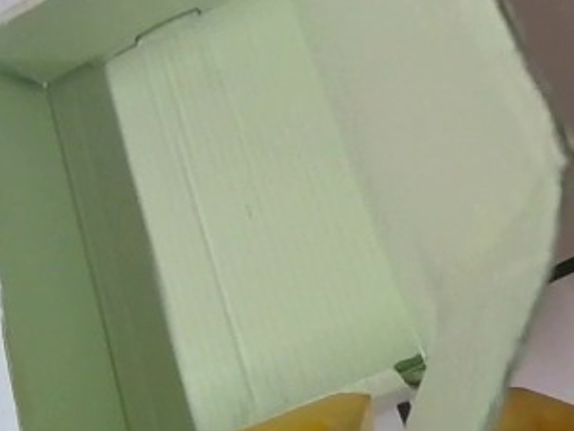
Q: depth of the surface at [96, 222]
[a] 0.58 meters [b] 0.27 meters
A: [b]
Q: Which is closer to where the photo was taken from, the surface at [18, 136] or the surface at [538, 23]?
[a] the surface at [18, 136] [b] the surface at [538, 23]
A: [b]
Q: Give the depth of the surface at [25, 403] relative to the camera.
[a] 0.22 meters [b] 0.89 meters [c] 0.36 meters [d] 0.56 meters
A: [a]
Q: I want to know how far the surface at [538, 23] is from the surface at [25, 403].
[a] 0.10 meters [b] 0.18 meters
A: [b]
